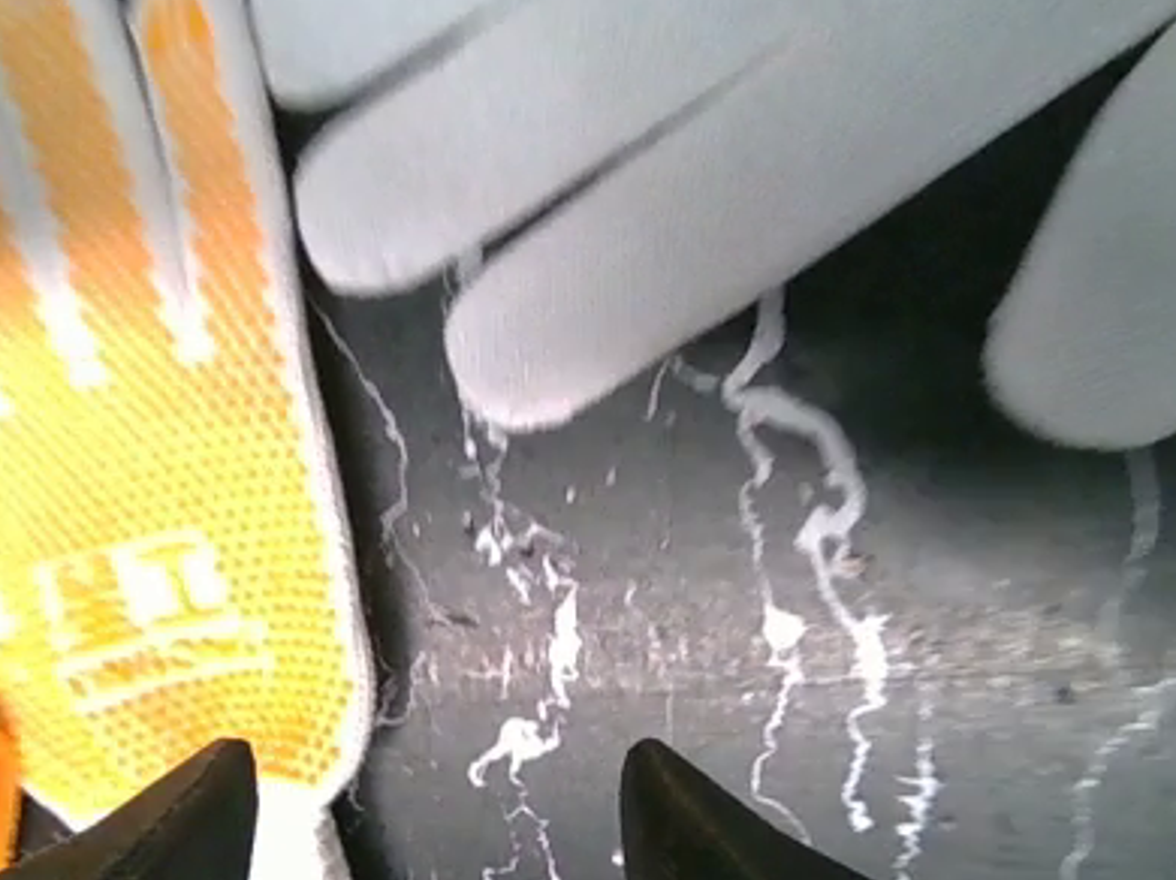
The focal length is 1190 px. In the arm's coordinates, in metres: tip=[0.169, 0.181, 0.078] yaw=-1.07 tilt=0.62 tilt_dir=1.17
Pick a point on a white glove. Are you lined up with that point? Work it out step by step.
White glove: pixel (728, 67)
Going straight down, the gripper lands at: (610, 579)
Offset right in the image ≈ 0.015 m
Offset up in the image ≈ 0.084 m
Image right, in the arm's axes = (cos(yaw), sin(yaw)) = (cos(-1.07), sin(-1.07)) = (0.480, -0.877)
Image up, in the arm's axes = (-sin(yaw), cos(yaw)) = (0.877, 0.480)
Move = offset right * image right + offset up * image up = 0.015 * (0.480, -0.877) + 0.084 * (0.877, 0.480) = (0.081, 0.027) m
New position = tip + move = (0.169, 0.181) + (0.081, 0.027) = (0.250, 0.208) m
Distance to move = sqrt(0.081^2 + 0.027^2) = 0.085 m
Lined up (within 0.02 m)? 0.085 >= 0.02, so no
